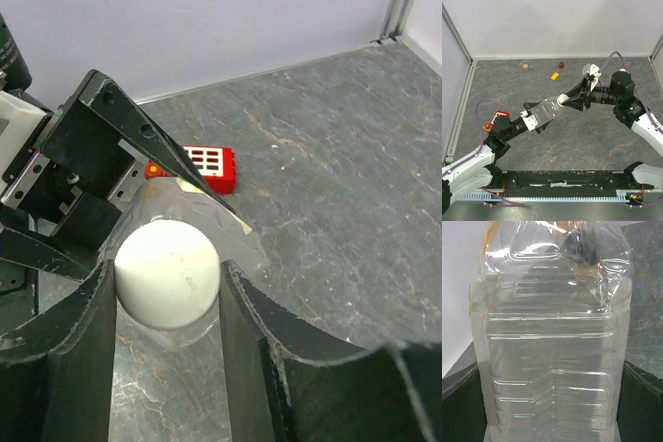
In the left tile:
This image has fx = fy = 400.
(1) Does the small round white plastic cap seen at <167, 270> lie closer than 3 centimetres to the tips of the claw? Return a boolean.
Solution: True
